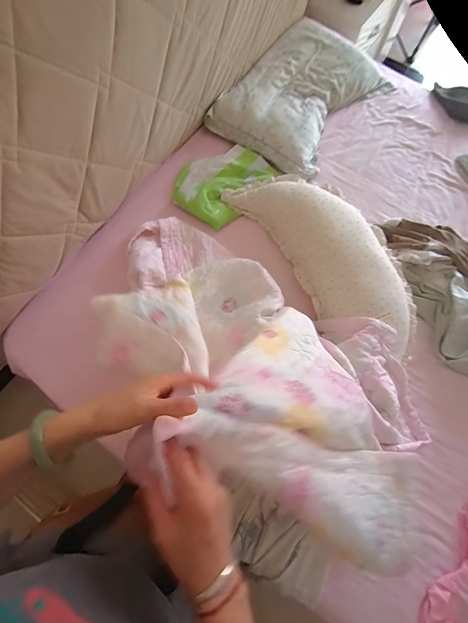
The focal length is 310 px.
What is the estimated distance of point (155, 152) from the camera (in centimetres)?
102.1

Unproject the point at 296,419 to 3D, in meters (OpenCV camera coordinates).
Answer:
(0.090, 0.156, 0.449)

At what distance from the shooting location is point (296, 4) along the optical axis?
1208mm

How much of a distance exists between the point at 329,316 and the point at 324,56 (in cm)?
103.9

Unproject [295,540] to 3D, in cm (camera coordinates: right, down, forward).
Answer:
(15.0, 55.7, 75.7)

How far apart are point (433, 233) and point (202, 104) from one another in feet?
2.900

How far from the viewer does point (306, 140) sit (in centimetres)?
109.0

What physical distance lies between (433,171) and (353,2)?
89.8 cm

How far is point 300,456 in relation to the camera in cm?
44.5

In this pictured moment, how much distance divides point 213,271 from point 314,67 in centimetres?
93.0

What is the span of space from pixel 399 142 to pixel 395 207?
0.308 metres

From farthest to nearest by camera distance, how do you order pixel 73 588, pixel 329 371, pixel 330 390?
pixel 329 371 > pixel 330 390 > pixel 73 588

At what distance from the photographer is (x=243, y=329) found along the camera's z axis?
0.805 metres

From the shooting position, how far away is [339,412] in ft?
1.763

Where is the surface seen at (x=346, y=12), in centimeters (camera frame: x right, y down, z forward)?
(50.3, -133.8, 139.2)

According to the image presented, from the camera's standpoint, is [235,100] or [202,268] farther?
[235,100]

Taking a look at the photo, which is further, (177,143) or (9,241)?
(177,143)

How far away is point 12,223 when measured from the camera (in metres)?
0.744

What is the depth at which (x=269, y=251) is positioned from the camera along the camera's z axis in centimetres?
100.4

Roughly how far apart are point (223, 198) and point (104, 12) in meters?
0.517

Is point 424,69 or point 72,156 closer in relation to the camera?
point 72,156

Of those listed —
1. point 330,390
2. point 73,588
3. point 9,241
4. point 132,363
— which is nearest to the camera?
point 73,588

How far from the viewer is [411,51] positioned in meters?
1.953
